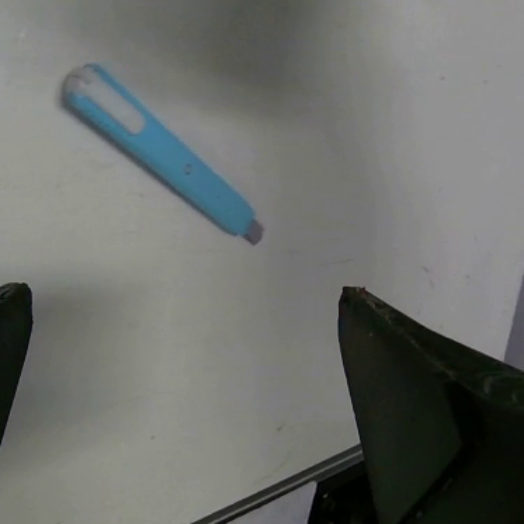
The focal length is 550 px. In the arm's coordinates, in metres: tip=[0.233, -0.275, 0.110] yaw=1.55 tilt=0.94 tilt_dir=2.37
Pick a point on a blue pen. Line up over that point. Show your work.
Blue pen: at (94, 96)
Spot straight below the gripper: (23, 232)
Error right in the image ≈ 0.026 m
Error up in the image ≈ 0.053 m
Image right, in the arm's axes = (cos(yaw), sin(yaw)) = (cos(1.55), sin(1.55)) = (0.021, 1.000)
Image up, in the arm's axes = (-sin(yaw), cos(yaw)) = (-1.000, 0.021)
Move = error right × image right + error up × image up = 0.026 × (0.021, 1.000) + 0.053 × (-1.000, 0.021) = (-0.052, 0.027) m
Goal = tip + move = (0.233, -0.275) + (-0.052, 0.027) = (0.181, -0.248) m
Length of the move = √((-0.052)² + 0.027²) = 0.059 m
Lined up to begin with (within 0.02 m)? 0.059 ≥ 0.02, so no
